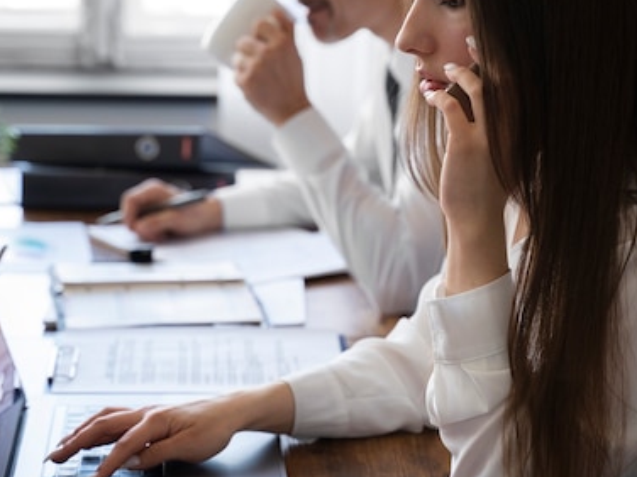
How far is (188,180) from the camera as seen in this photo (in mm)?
2422

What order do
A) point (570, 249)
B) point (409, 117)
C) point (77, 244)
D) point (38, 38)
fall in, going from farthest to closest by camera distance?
1. point (38, 38)
2. point (77, 244)
3. point (409, 117)
4. point (570, 249)

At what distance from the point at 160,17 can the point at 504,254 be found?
2699 mm

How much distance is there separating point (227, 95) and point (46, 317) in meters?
1.74

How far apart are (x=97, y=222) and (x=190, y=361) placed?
764 mm

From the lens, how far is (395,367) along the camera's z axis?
1.46 m

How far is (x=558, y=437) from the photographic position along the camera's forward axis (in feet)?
3.72

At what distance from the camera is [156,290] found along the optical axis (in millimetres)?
1904

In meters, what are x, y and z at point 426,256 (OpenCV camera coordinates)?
(0.15, 0.02, 1.89)

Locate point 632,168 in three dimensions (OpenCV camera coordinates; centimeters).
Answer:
(26, -6, 118)

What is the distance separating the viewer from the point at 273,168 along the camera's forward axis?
8.91ft

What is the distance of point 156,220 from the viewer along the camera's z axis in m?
2.19

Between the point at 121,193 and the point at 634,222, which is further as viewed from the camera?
the point at 121,193

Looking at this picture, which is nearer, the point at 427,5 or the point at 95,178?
the point at 427,5

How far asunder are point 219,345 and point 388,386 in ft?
0.95

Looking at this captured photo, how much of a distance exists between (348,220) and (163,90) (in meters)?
1.77

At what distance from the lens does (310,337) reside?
1.69 meters

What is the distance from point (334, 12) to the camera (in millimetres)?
2126

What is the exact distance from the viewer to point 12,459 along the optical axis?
1.28m

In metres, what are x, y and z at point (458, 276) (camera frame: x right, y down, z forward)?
(0.12, 0.03, 1.20)

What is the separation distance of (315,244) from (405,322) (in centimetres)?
62

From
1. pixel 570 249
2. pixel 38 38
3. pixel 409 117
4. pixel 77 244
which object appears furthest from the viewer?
pixel 38 38

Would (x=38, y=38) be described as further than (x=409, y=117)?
Yes
